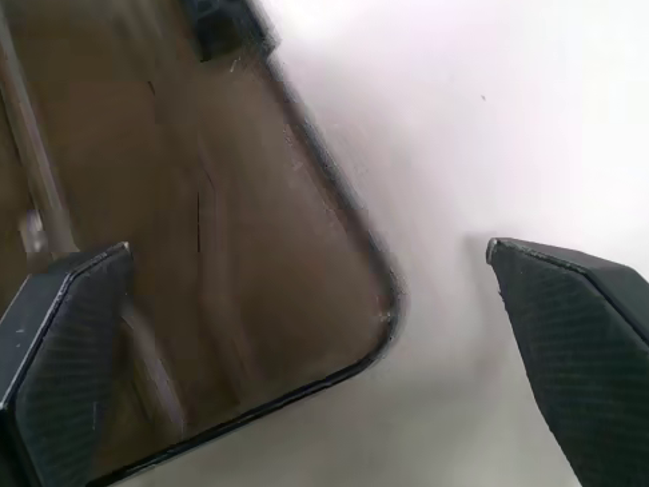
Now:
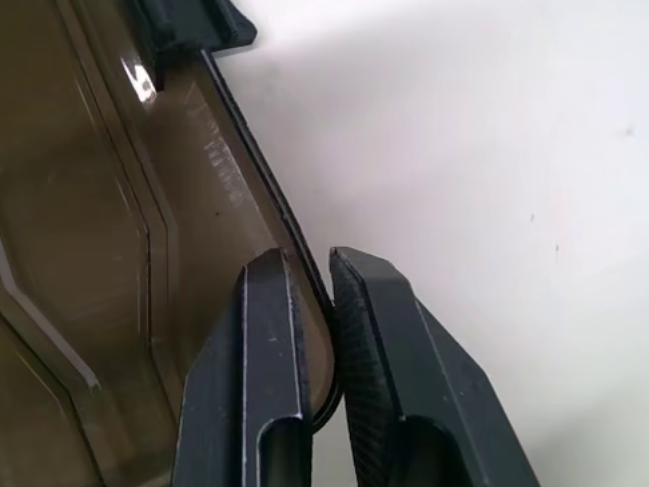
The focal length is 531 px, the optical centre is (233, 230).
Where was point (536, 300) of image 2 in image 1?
[464, 156]
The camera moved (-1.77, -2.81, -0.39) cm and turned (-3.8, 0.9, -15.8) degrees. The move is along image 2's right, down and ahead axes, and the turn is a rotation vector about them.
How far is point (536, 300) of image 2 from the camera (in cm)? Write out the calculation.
Match in image 1: (464, 156)
Lens distortion: small
Without the rotation = (464, 156) rotated by (3.8, -0.9, 15.8) degrees = (472, 186)
Shift in y = 186 − 300 = -114 px
Pixels from centre = 186 − 230 = -44 px
Depth = (focal length × move down − pixels from centre × move ahead) / shift = (531 × (-2.81) − (-44) × (-0.39)) / (-114) = (-1492.11 − 17.16) / (-114) = -1509.27 / (-114) = 13.2 cm
